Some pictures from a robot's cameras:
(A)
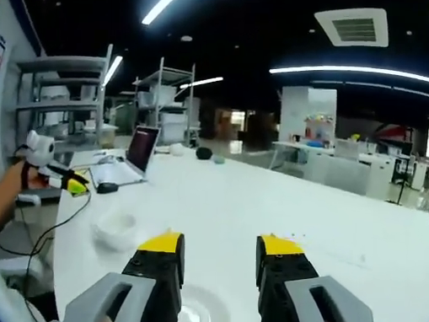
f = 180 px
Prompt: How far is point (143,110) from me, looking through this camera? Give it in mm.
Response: 3320

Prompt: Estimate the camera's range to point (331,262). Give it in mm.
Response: 312

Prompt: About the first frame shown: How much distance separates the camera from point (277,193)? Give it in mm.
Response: 764

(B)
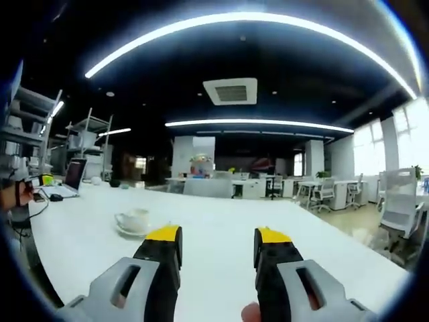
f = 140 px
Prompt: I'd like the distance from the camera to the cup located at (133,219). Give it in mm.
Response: 342

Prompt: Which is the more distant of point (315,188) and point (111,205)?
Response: point (315,188)

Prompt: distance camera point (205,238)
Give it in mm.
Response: 407

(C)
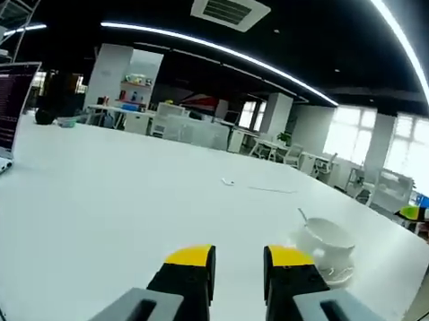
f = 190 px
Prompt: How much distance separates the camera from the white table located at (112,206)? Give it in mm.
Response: 300

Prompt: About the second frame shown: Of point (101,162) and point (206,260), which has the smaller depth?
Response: point (206,260)

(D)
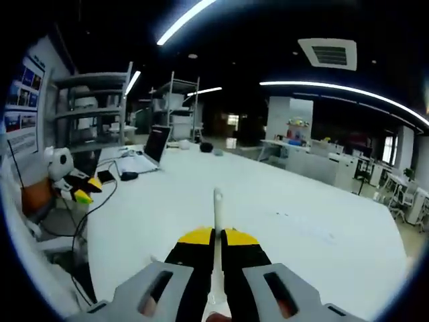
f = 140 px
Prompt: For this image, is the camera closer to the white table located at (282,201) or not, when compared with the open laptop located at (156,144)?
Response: yes

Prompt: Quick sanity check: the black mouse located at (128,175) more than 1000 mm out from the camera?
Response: no

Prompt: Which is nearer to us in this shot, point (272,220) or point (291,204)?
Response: point (272,220)

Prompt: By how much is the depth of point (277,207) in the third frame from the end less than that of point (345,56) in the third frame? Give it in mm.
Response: 1455

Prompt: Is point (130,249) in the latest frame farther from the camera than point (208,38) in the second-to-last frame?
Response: no

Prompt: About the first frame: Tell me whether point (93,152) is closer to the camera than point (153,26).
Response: yes

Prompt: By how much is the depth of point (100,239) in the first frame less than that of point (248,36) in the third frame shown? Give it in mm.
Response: 2490

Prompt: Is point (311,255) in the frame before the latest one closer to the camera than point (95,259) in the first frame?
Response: yes

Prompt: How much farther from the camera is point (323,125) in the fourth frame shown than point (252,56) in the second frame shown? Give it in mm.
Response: 2251

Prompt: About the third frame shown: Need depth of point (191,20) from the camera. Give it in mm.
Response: 2624

